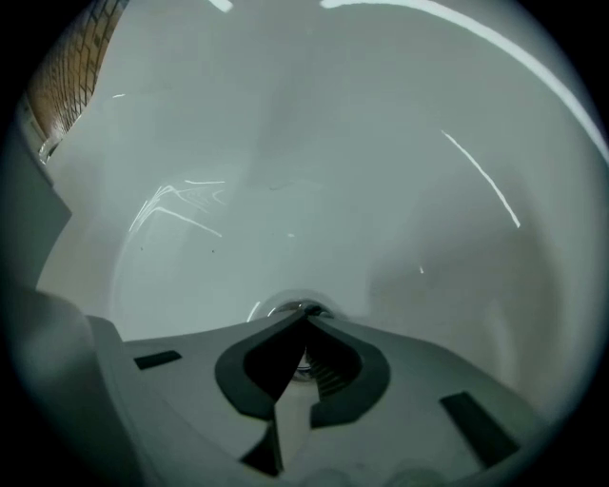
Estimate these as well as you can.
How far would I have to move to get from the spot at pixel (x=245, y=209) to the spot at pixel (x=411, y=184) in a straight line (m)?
~0.162 m
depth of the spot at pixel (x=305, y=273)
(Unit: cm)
~11.9 cm
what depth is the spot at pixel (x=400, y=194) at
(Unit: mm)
~106 mm
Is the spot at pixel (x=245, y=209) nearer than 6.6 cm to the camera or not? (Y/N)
N
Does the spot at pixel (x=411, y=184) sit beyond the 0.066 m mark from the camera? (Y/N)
Y
